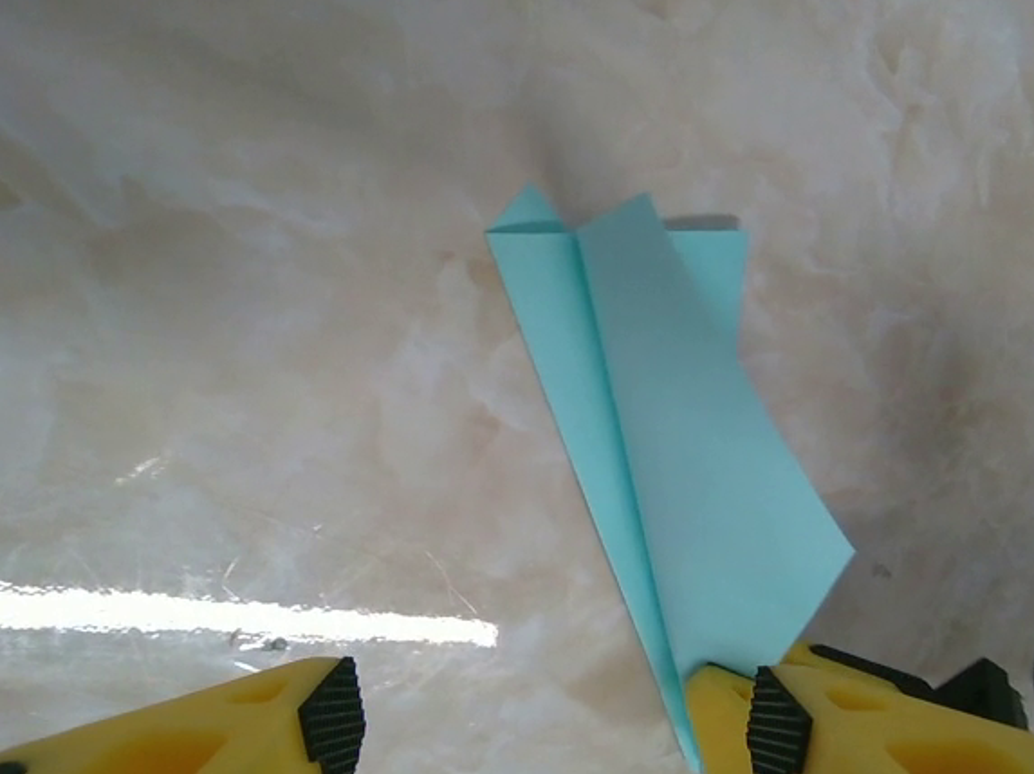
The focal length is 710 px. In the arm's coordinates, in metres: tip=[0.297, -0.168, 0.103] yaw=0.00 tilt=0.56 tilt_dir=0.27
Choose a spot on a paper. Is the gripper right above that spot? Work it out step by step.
Paper: pixel (726, 547)
Where the gripper would land: (359, 480)
Error right in the picture ≈ 0.087 m
Error up in the picture ≈ -0.025 m
Picture right, in the arm's axes = (cos(yaw), sin(yaw)) = (cos(0.00), sin(0.00)) = (1.000, 0.000)
Picture up, in the arm's axes = (-sin(yaw), cos(yaw)) = (0.000, 1.000)
Move = error right * picture right + error up * picture up = 0.087 * (1.000, 0.000) + (-0.025) * (0.000, 1.000) = (0.087, -0.025) m
New position = tip + move = (0.297, -0.168) + (0.087, -0.025) = (0.384, -0.193) m
Length of the move = sqrt(0.087^2 + (-0.025)^2) = 0.091 m
Lined up (within 0.02 m)? 0.091 >= 0.02, so no
